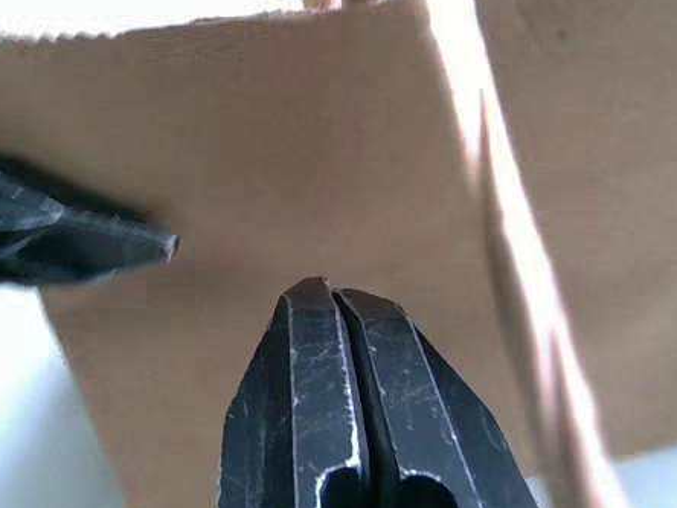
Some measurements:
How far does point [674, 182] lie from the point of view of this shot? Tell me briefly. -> Measured from the camera, point [674, 182] is 0.111 m away.
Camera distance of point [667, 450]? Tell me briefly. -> Relative to the camera, point [667, 450] sits at a depth of 0.169 m.
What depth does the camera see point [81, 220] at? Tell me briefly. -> Relative to the camera, point [81, 220] sits at a depth of 0.097 m.
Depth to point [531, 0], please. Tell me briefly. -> In this image, the depth of point [531, 0] is roughly 0.083 m.
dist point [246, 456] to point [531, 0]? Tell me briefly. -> In the real scene, point [246, 456] and point [531, 0] are separated by 0.069 m, point to point.
